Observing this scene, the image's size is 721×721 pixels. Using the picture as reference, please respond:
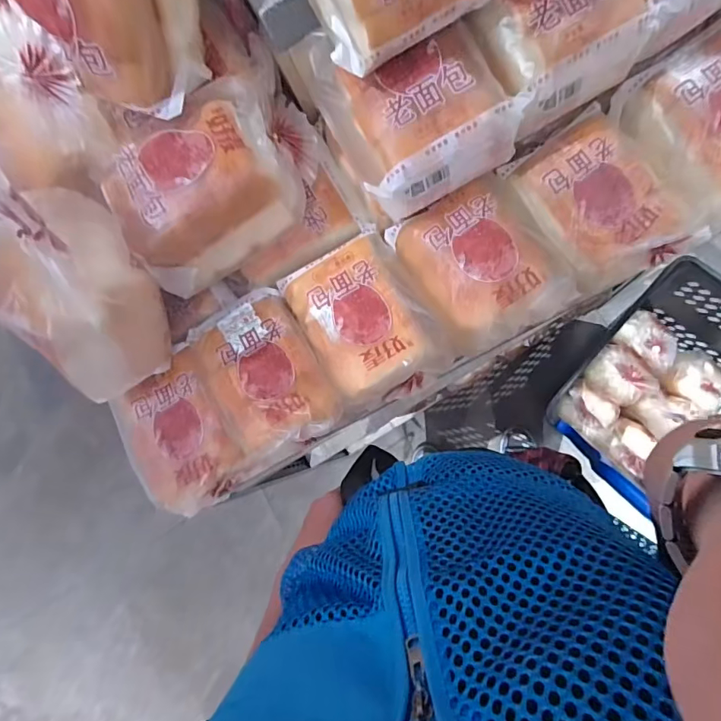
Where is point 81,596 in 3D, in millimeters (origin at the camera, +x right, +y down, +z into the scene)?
(-906, 773, 1564)

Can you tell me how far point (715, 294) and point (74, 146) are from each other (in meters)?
1.103

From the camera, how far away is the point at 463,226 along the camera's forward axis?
20.65 inches

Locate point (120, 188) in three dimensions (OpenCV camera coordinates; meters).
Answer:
(-0.245, -0.177, 0.494)

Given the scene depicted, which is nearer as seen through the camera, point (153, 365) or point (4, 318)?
point (4, 318)

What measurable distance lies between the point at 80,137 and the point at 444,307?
0.412 metres

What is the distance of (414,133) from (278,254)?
215 mm

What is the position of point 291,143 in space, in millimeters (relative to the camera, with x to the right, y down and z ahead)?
(-78, -249, 544)

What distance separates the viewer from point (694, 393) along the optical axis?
1045 millimetres

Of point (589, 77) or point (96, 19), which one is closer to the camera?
point (96, 19)

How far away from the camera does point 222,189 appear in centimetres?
47.9

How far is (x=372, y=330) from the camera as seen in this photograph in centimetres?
54.7

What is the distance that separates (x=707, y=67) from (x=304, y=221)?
48.3 centimetres

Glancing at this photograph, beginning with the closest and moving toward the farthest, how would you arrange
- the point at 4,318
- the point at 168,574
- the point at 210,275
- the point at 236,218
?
the point at 4,318
the point at 236,218
the point at 210,275
the point at 168,574

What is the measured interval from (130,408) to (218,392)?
4.64 inches

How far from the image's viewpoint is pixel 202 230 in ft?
1.652

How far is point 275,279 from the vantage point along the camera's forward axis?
0.602 m

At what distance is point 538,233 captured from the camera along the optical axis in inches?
20.87

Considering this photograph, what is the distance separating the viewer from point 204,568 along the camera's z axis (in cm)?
157.6

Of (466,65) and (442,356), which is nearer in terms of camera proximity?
(466,65)

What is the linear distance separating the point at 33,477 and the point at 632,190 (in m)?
1.957

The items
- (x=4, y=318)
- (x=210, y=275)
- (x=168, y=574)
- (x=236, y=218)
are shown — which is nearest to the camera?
(x=4, y=318)

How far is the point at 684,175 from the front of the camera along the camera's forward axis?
51.6cm
